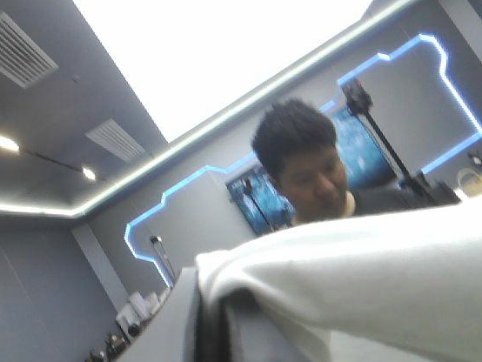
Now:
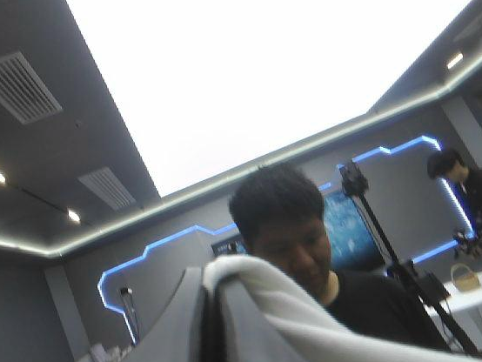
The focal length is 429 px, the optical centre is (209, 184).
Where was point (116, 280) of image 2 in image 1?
[140, 231]
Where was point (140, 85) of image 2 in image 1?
[131, 33]
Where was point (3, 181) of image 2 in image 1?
[16, 149]
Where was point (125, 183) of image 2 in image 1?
[132, 133]
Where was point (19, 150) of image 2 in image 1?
[26, 118]
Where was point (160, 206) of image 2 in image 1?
[169, 151]
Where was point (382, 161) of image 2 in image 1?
[382, 70]
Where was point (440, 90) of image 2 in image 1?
out of view
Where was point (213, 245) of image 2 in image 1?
[227, 184]
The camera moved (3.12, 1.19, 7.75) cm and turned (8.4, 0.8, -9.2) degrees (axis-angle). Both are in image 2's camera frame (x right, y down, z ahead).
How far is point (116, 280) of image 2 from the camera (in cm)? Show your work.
Same point in image 1: (140, 231)
Lens distortion: small
With the camera's turn undone = (140, 231) rotated by (-8.4, -0.8, 9.2) degrees = (120, 283)
Shift in x = 120 - 116 = 4 px, too small to triangulate
Depth: about 486.2 cm
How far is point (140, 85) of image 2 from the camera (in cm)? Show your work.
Same point in image 1: (131, 33)
Lens distortion: small
With the camera's turn undone = (131, 33) rotated by (-8.4, -0.8, 9.2) degrees = (147, 90)
Shift in x = 147 - 140 = 7 px, too small to triangulate
Depth: about 247.1 cm
